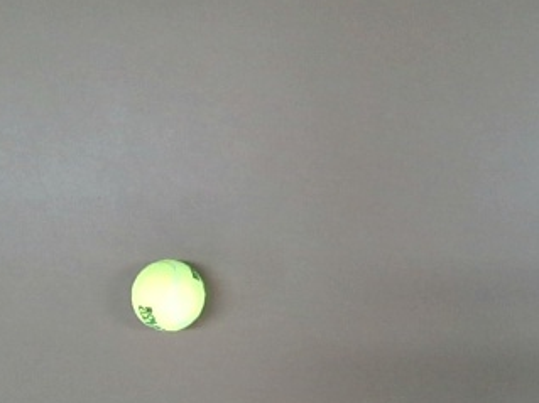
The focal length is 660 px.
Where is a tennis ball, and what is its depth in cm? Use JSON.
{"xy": [169, 290], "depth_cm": 59.3}
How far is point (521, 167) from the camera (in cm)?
63.5
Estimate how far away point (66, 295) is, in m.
0.654
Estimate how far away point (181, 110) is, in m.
0.638
